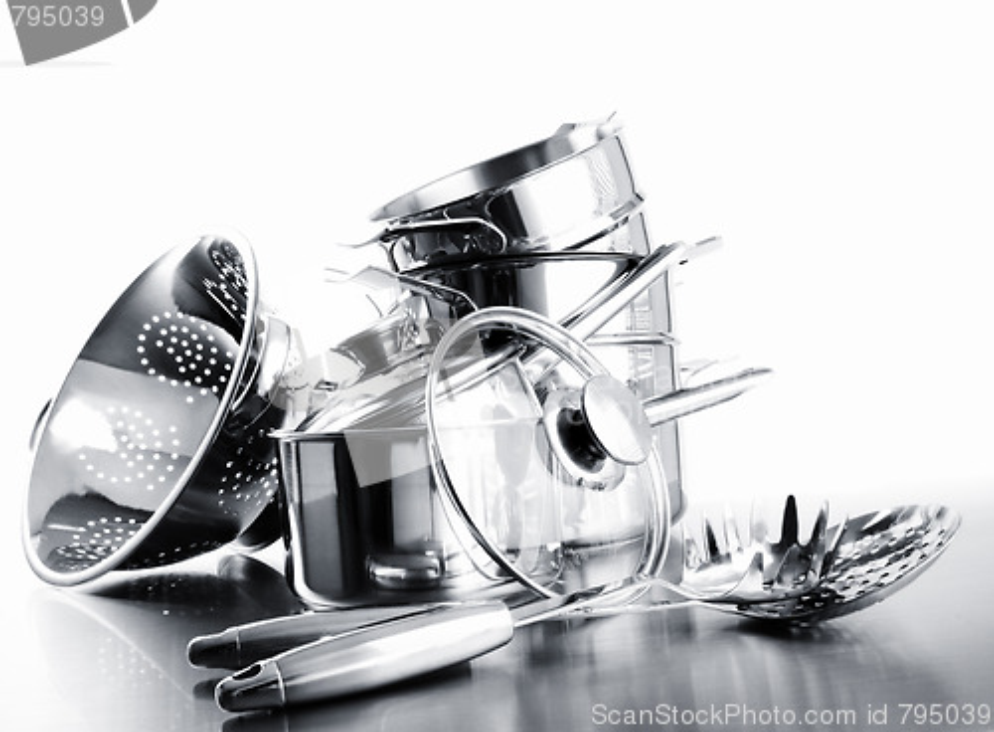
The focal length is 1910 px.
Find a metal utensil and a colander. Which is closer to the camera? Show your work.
Metal utensil: pixel (706, 579), depth ≈ 83.4 cm
Colander: pixel (164, 424), depth ≈ 104.8 cm
Compare the depths: 83.4 < 104.8
Closer: metal utensil
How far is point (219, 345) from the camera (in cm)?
105.3
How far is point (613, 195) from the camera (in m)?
0.910
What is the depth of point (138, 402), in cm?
104.7
